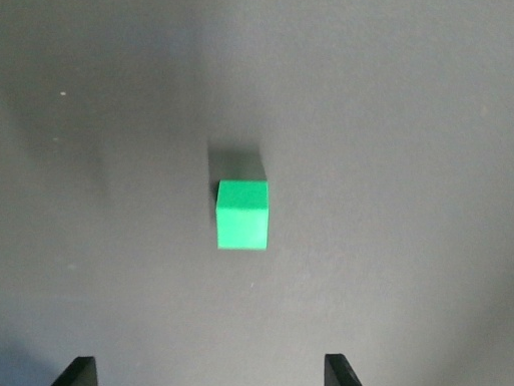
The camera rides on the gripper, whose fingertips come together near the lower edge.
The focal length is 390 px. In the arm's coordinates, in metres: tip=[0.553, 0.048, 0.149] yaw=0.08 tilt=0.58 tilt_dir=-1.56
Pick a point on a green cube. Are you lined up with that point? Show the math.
Green cube: at (243, 200)
Going straight down, the gripper lands at: (226, 215)
Gap right in the image ≈ 0.011 m
Gap up in the image ≈ 0.005 m
Image right, in the arm's axes = (cos(yaw), sin(yaw)) = (cos(0.08), sin(0.08)) = (0.997, 0.080)
Image up, in the arm's axes = (-sin(yaw), cos(yaw)) = (-0.080, 0.997)
Move = gap right × image right + gap up × image up = 0.011 × (0.997, 0.080) + 0.005 × (-0.080, 0.997) = (0.011, 0.006) m
New position = tip + move = (0.553, 0.048) + (0.011, 0.006) = (0.564, 0.054) m
Distance to move = √(0.011² + 0.006²) = 0.013 m
Lined up (within 0.02 m)? 0.013 < 0.02, so yes
